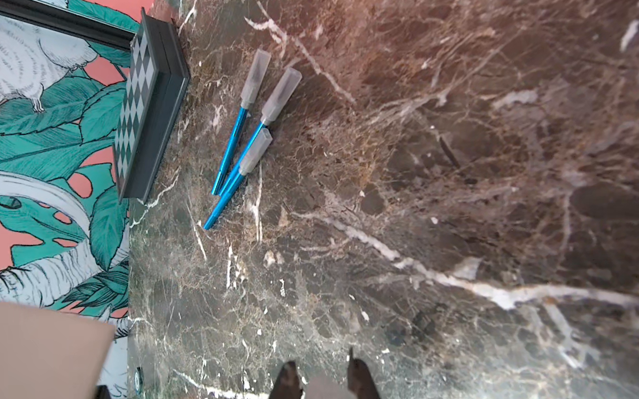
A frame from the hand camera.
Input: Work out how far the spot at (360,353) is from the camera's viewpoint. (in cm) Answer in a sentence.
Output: The distance from the camera to the spot at (360,353) is 18.3 cm.
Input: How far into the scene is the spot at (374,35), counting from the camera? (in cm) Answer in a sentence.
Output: The spot at (374,35) is at a depth of 17.9 cm.
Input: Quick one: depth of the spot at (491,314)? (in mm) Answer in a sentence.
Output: The range from the camera to the spot at (491,314) is 132 mm.
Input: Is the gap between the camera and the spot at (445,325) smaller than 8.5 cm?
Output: nope
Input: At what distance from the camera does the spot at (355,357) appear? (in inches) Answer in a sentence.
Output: The spot at (355,357) is at a depth of 7.3 in.
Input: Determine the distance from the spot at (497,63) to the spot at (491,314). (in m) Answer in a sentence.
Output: distance from the spot at (497,63) to the spot at (491,314) is roughly 0.098 m
